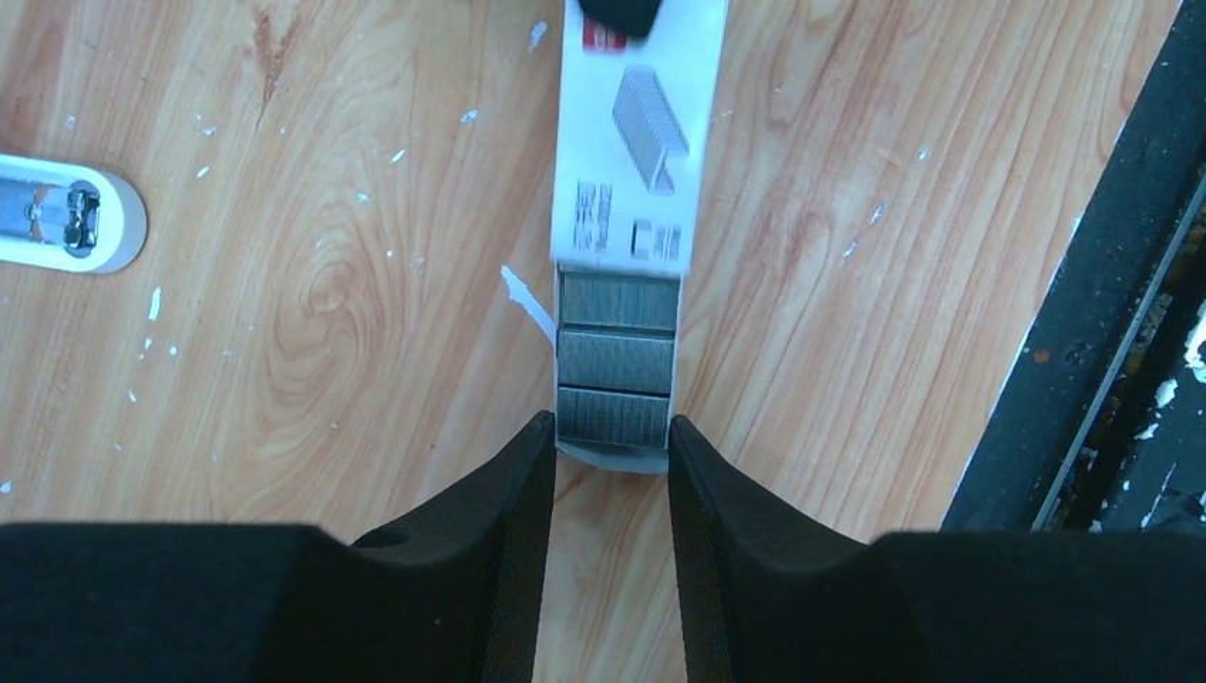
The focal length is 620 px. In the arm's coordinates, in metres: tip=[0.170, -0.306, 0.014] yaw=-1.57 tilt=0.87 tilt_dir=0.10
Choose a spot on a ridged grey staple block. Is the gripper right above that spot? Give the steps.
Ridged grey staple block: at (600, 416)
Where the gripper would land: (611, 424)
Error right in the picture: about -0.001 m
Error up in the picture: about 0.003 m
Picture right, in the arm's axes = (cos(yaw), sin(yaw)) = (cos(-1.57), sin(-1.57)) = (0.001, -1.000)
Picture up, in the arm's axes = (-sin(yaw), cos(yaw)) = (1.000, 0.001)
Move = error right * picture right + error up * picture up = -0.001 * (0.001, -1.000) + 0.003 * (1.000, 0.001) = (0.003, 0.001) m
Goal = tip + move = (0.170, -0.306) + (0.003, 0.001) = (0.173, -0.305) m
Distance to move = sqrt(0.003^2 + 0.001^2) = 0.003 m
Lined up (within 0.02 m)? 0.003 < 0.02, so yes
